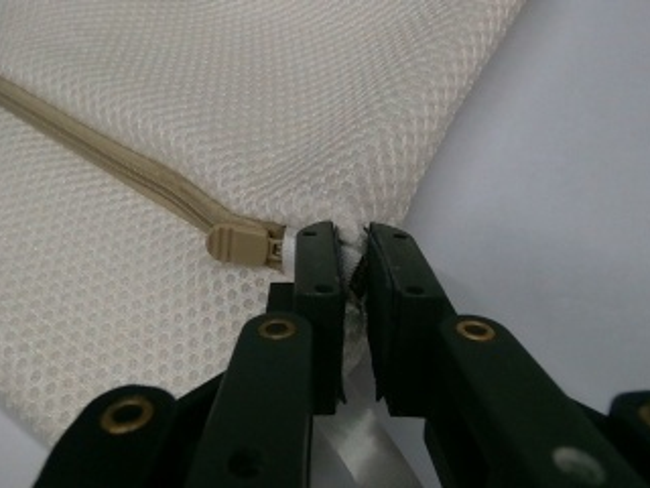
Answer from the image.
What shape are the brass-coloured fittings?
Round rings
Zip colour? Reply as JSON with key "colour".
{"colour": "tan"}
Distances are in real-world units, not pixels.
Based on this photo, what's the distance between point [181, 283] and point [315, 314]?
~2.0 inches.
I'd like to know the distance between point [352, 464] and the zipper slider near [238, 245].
~2.3 inches.
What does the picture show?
A dark gripper is holding the edge of a white mesh bag near the end of its tan zip, on a pale surface.
